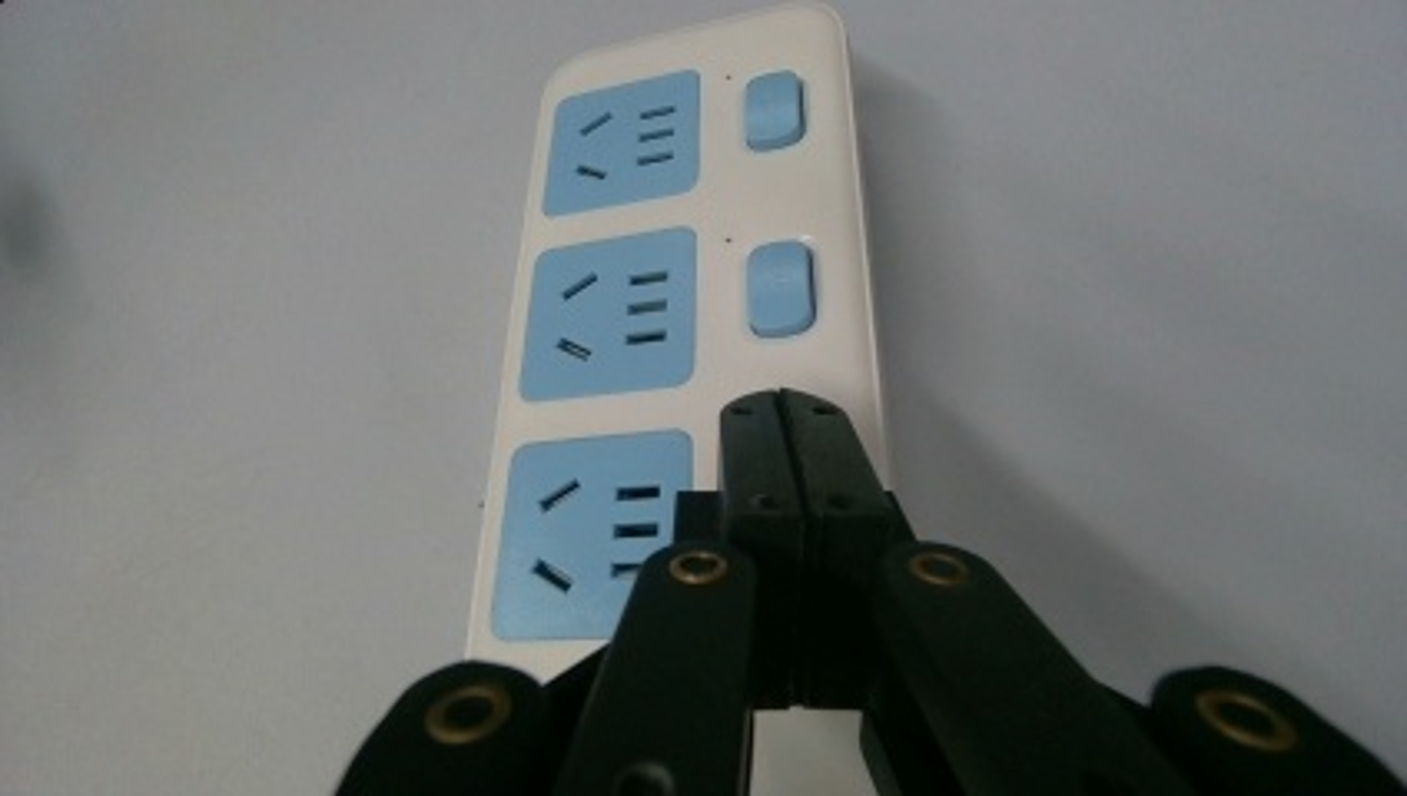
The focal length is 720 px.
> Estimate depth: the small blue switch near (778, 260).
Approximately 12.9 centimeters.
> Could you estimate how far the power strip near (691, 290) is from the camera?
Estimated at 13.3 centimeters.
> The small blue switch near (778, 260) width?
Looks like 1.1 centimeters.
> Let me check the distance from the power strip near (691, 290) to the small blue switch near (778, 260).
Around 1.7 centimeters.
